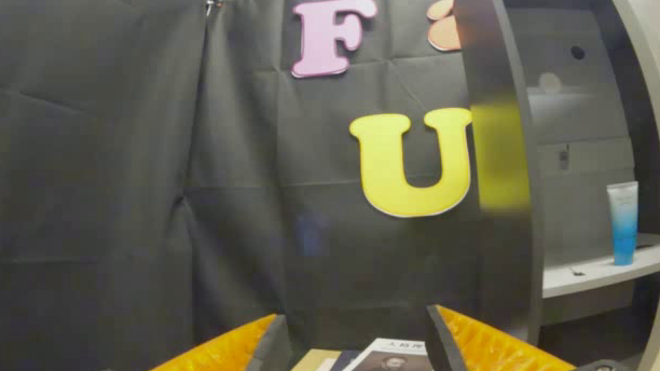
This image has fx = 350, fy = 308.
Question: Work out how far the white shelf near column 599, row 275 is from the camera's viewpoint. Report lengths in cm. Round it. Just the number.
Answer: 36

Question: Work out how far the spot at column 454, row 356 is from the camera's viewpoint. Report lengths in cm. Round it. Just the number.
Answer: 10

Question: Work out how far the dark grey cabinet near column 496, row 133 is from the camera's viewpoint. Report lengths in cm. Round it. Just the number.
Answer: 50

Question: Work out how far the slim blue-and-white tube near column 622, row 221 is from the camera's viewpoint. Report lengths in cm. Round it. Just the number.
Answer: 37

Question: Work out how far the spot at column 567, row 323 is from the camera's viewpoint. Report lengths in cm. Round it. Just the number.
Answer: 56

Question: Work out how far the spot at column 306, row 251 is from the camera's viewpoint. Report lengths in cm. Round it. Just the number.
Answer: 96

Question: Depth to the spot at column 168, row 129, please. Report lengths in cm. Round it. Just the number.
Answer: 94

